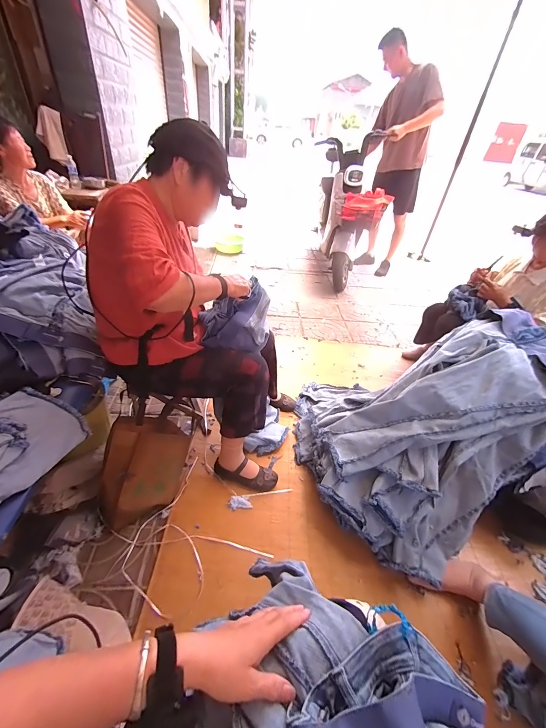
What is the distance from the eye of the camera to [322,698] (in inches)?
13.50

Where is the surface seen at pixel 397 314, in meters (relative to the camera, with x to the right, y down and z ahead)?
(0.904, -0.359, 2.185)

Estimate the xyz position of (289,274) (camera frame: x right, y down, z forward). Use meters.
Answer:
(0.138, -0.737, 2.479)

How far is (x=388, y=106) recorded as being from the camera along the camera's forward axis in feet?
7.040

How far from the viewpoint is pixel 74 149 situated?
1.791 m

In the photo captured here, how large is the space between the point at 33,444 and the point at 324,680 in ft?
2.090

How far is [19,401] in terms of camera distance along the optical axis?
653mm

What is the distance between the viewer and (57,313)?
2.613 ft

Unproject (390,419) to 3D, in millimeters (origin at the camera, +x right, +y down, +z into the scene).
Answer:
(370, 174, 945)

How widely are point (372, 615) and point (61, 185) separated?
7.719 ft

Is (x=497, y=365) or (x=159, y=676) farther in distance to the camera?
(x=497, y=365)

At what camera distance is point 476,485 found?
87.2cm

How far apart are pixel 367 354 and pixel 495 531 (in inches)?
38.72

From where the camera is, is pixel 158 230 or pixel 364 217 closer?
pixel 158 230

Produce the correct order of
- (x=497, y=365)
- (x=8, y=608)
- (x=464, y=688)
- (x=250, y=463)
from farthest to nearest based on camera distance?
(x=250, y=463), (x=497, y=365), (x=8, y=608), (x=464, y=688)

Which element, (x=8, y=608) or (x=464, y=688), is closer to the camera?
(x=464, y=688)

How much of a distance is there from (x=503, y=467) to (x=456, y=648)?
484 millimetres

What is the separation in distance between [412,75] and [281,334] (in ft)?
6.133

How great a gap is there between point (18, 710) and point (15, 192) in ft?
5.761

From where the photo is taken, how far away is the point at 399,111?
80.80 inches

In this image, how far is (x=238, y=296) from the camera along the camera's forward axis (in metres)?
0.823

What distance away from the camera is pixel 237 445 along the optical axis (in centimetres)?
100.3

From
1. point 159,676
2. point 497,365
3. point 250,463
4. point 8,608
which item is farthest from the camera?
point 250,463
